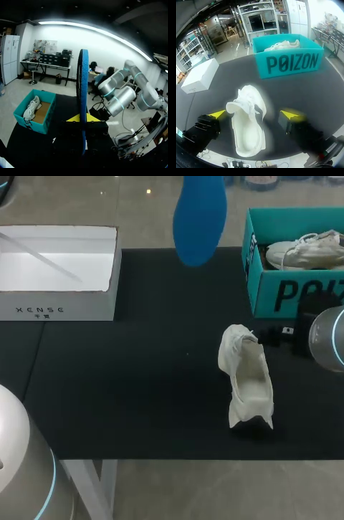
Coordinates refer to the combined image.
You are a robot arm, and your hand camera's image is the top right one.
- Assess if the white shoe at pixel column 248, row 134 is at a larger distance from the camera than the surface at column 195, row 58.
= no
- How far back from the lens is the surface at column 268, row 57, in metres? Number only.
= 0.311
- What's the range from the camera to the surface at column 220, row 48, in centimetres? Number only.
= 363.3
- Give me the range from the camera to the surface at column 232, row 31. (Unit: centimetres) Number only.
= 446.5
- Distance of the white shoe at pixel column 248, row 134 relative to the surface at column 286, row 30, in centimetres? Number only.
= 316.9
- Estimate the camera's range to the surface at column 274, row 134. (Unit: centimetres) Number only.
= 22.7
